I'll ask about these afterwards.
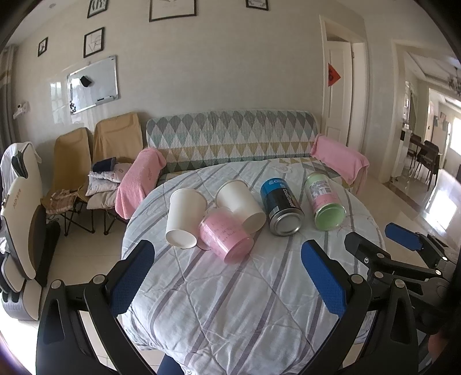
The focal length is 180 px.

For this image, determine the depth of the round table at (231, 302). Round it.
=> roughly 19 centimeters
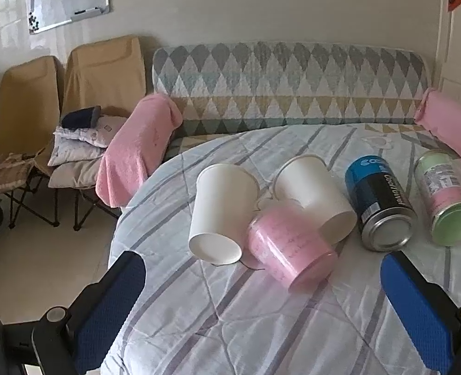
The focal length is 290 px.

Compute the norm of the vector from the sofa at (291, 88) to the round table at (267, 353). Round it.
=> roughly 131 centimeters
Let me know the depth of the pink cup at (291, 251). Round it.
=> roughly 22 centimeters
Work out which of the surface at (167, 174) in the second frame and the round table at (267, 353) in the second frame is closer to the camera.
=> the round table at (267, 353) in the second frame
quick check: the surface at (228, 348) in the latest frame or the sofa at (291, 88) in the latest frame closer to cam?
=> the surface at (228, 348) in the latest frame
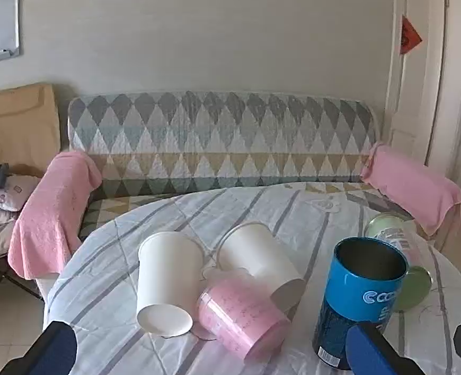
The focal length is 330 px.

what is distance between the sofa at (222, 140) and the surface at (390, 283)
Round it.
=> roughly 128 centimeters
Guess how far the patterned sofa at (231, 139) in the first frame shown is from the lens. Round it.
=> roughly 139 centimeters
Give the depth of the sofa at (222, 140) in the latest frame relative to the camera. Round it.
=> roughly 145 centimeters
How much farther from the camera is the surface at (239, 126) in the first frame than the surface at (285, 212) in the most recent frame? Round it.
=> 85 centimeters
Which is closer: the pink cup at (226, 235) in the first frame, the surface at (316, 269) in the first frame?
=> the surface at (316, 269) in the first frame
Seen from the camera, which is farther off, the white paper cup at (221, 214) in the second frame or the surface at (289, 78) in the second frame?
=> the surface at (289, 78) in the second frame
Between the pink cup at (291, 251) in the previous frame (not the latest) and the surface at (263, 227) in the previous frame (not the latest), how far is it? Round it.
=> roughly 3 centimeters
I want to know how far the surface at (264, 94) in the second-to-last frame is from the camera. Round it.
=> roughly 133 centimeters
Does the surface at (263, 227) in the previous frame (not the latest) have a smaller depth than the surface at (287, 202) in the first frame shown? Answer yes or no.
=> yes
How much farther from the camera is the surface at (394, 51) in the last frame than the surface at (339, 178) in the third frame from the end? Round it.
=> 61 centimeters
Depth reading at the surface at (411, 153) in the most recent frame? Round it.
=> roughly 260 centimeters
